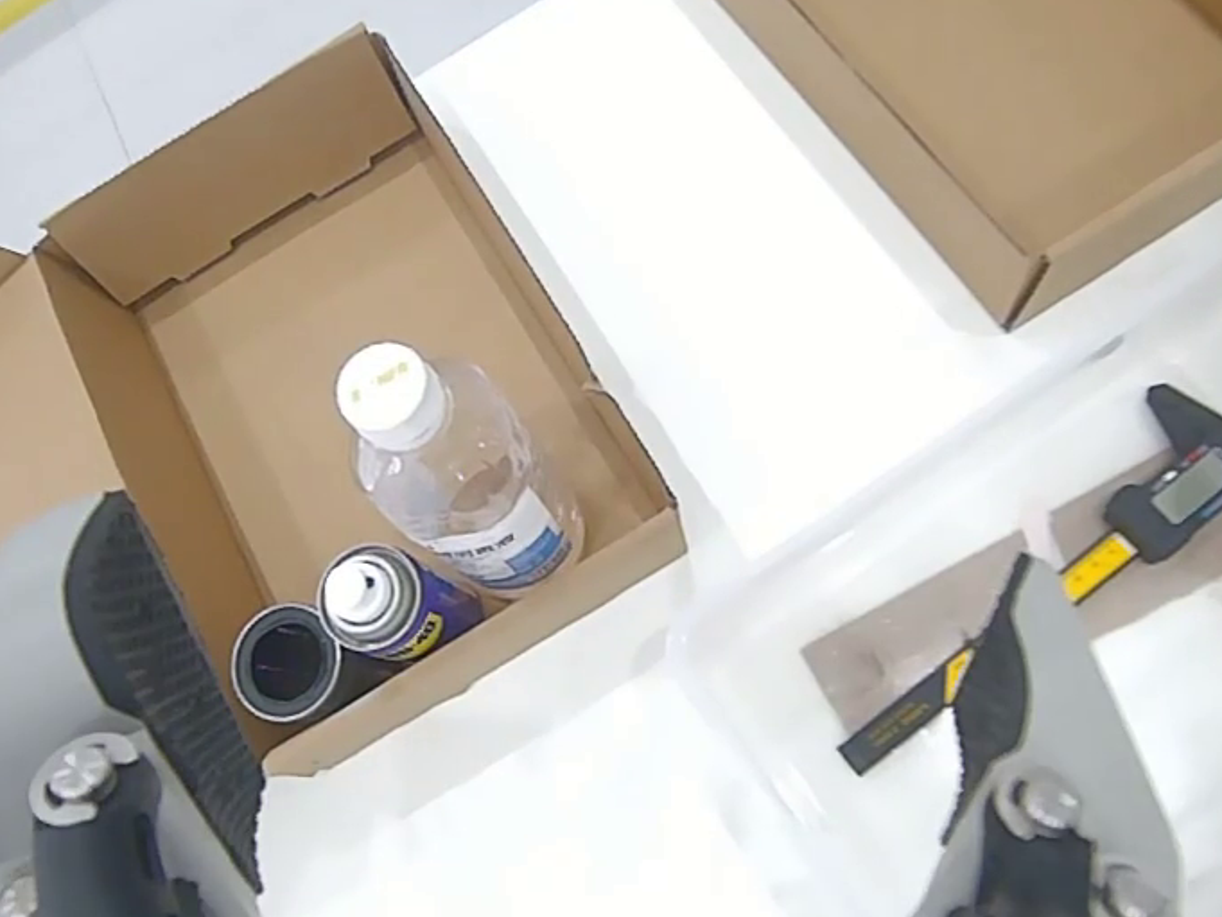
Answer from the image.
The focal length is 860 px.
Does the spray can located at (388, 603) have a width larger than 2 cm?
yes
